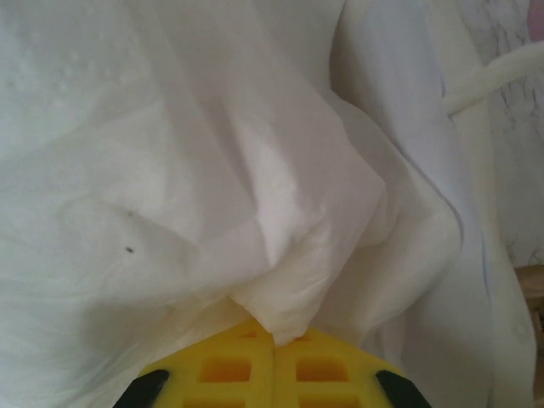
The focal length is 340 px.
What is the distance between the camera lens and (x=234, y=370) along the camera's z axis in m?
0.07

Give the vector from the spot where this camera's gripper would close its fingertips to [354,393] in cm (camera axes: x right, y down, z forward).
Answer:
(1.4, -0.3, -3.5)

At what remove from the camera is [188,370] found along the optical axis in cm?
6.5

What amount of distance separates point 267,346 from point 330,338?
0.050ft

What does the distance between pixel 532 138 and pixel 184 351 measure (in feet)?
1.27

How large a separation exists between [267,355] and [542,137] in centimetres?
38.4

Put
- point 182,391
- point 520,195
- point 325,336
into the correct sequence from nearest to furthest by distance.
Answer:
point 182,391, point 325,336, point 520,195

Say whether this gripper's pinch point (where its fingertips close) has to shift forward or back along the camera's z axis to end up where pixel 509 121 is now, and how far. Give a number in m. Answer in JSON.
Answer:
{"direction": "forward", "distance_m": 0.235}

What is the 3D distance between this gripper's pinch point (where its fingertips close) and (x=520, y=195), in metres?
0.34

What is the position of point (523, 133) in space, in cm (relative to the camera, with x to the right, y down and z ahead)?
(24.7, -7.3, 32.7)

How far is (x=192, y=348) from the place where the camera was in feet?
0.24

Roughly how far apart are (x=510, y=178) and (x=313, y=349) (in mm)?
344

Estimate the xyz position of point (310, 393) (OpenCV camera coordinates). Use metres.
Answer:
(0.007, 0.033, 0.059)

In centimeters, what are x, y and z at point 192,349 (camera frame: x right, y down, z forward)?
(-1.7, 3.1, 7.2)

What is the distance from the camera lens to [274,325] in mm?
79

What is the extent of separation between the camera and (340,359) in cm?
7.0

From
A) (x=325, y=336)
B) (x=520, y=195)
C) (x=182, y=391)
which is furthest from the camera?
(x=520, y=195)

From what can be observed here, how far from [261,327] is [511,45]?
394 mm

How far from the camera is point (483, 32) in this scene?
13.02 inches

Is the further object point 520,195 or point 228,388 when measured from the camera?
point 520,195

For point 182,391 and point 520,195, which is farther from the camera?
point 520,195

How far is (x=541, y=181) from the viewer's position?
326 millimetres

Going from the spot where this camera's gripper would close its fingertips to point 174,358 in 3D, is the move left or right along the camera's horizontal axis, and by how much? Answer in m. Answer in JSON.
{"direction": "left", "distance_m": 0.020}

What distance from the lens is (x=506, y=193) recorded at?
32.6 centimetres

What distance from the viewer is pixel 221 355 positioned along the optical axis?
0.233ft

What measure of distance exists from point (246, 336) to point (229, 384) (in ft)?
0.06
